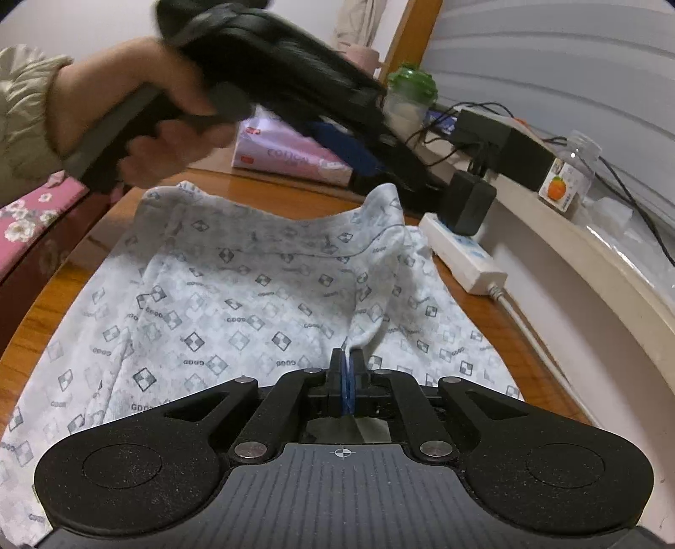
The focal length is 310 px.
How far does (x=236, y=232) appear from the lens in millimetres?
219

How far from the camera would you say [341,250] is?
245mm

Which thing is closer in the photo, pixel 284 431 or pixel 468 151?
pixel 284 431

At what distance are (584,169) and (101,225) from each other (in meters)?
0.452

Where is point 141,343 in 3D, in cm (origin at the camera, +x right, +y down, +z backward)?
(-9.4, 2.7, -12.3)

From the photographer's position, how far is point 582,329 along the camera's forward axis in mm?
225

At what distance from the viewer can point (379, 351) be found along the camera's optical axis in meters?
0.165

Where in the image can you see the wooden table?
[47, 296]

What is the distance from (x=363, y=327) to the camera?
173 millimetres

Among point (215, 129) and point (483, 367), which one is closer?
point (215, 129)

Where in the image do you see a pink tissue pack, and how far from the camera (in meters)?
[291,156], 0.368 meters

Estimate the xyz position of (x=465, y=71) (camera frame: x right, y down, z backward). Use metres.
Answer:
(0.285, -0.499, -0.569)

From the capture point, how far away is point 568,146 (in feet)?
0.773

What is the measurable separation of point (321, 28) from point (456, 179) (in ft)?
4.308

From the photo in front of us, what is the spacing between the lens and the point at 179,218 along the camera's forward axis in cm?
20.3

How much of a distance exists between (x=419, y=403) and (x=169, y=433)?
0.061 m

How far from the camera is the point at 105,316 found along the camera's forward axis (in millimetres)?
131

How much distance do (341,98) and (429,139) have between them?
42.2cm

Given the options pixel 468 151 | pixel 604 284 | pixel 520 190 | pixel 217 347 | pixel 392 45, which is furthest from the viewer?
pixel 392 45
